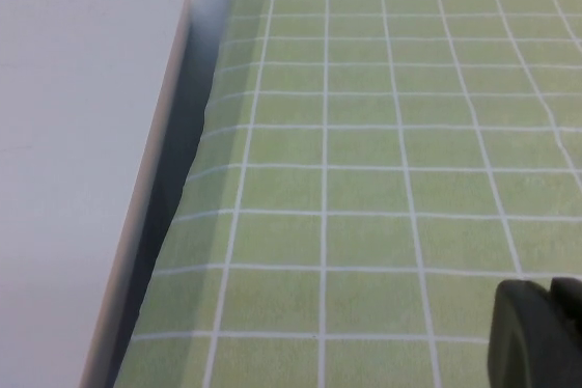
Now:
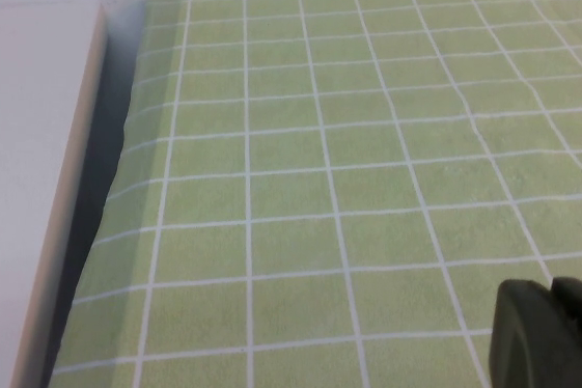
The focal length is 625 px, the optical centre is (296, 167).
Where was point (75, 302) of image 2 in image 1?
[154, 273]
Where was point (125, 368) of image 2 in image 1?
[200, 342]
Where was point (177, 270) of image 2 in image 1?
[253, 253]
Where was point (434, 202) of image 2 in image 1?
[513, 212]
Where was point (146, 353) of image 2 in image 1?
[221, 329]
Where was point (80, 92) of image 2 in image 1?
[165, 75]
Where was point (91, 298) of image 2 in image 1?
[170, 271]
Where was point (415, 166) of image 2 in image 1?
[495, 174]
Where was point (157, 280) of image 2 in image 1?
[233, 261]
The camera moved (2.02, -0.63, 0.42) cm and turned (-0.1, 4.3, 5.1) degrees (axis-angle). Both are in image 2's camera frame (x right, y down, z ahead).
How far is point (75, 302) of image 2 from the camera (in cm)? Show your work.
Match in image 1: (154, 273)
Lens distortion: small
Without the rotation = (154, 273) rotated by (0.1, -4.3, -5.1) degrees = (114, 288)
Shift in x = 114 − 75 = 39 px
Pixels from centre = 114 − 296 = -182 px
Depth = (focal length × move right − pixels from centre × move ahead) / shift = (625 × 2.02 − (-182) × 0.42) / 39 = (1262.5 − (-76.44)) / 39 = 1338.94 / 39 = 34.3 cm
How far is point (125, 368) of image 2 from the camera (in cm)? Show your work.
Match in image 1: (200, 342)
Lens distortion: small
Without the rotation = (200, 342) rotated by (0.1, -4.3, -5.1) degrees = (168, 353)
Shift in x = 168 − 125 = 43 px
Pixels from centre = 168 − 296 = -128 px
Depth = (focal length × move right − pixels from centre × move ahead) / shift = (625 × 2.02 − (-128) × 0.42) / 43 = (1262.5 − (-53.76)) / 43 = 1316.26 / 43 = 30.6 cm
